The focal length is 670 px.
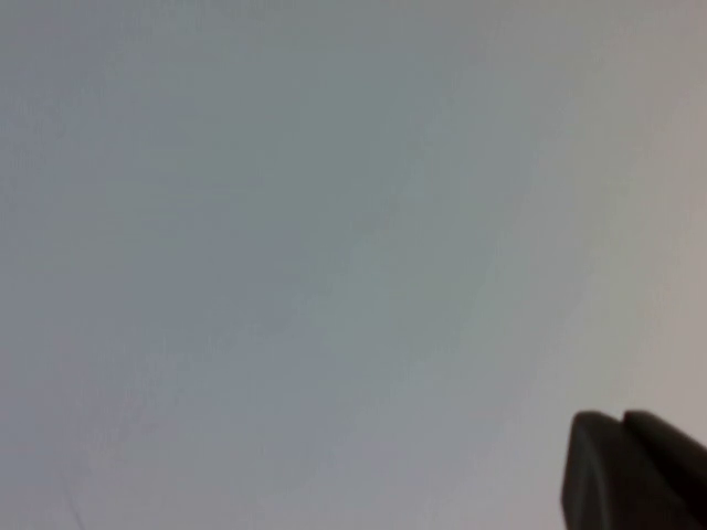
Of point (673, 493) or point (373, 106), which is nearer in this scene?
point (673, 493)

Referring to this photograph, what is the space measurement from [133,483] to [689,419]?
47.3 cm

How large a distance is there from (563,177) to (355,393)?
248 millimetres

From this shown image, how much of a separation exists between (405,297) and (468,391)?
9.7 centimetres

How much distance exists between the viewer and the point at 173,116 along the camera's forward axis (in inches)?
20.97

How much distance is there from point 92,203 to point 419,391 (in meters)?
0.310

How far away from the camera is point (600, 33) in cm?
53.1

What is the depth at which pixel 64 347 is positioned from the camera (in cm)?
56.2

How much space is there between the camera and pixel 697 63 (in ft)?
1.753

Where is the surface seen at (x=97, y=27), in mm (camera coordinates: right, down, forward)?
(-196, -196, 523)

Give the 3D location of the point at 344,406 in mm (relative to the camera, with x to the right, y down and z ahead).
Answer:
(-6, 108, 570)

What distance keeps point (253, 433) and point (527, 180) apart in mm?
310

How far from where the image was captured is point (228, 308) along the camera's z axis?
1.845 feet

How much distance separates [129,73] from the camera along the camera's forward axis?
52.8 cm

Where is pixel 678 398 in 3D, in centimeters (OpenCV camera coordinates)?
(27.6, 10.0, 56.9)

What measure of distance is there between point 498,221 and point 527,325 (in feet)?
0.300

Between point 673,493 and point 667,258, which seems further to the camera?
point 667,258

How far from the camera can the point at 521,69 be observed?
53.3 centimetres

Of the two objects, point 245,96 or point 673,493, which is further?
point 245,96

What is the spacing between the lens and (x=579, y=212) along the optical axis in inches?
21.65

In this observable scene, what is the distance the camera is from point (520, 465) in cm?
57.2
